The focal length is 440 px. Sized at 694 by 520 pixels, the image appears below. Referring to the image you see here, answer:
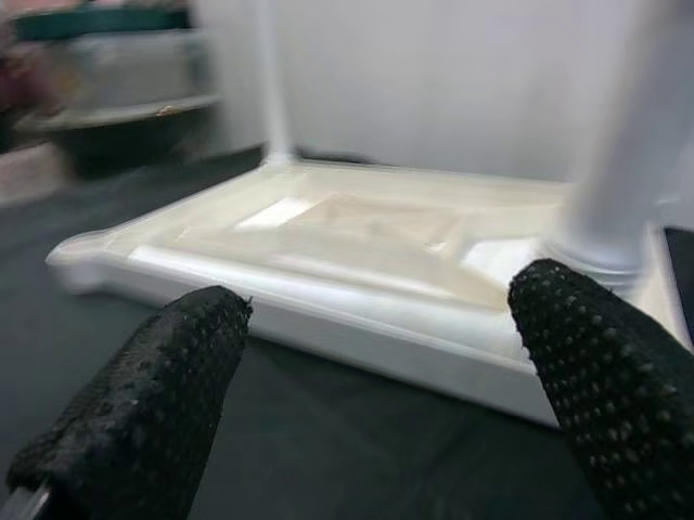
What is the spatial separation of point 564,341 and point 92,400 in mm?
75

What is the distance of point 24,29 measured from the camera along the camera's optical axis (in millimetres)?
855

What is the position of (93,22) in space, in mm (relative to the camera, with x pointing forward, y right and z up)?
(832, -483, 449)

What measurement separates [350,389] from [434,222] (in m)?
0.223

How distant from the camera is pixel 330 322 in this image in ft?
0.922

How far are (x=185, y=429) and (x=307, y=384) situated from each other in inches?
8.39

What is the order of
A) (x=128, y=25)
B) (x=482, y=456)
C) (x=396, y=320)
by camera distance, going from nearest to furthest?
(x=482, y=456) < (x=396, y=320) < (x=128, y=25)

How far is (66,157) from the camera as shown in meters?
0.945

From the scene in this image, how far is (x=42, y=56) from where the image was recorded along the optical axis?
3.069ft

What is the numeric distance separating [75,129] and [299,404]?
89.2cm

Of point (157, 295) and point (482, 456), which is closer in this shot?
point (482, 456)

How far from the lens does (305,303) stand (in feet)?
0.974

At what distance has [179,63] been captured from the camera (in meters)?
0.941

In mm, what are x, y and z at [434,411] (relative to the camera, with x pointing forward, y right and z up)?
(249, 47, -85)

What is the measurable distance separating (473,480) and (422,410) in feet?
0.157

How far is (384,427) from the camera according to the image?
24.1 cm

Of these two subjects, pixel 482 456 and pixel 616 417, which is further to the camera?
pixel 482 456

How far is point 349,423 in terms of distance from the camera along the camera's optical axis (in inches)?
9.67

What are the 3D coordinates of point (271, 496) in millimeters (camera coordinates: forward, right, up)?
(206, -37, -110)

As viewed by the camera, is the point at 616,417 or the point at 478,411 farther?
the point at 478,411

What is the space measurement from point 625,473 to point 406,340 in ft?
0.654

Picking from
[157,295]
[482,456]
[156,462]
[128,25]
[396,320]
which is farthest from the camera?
[128,25]

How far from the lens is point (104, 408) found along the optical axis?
57 mm
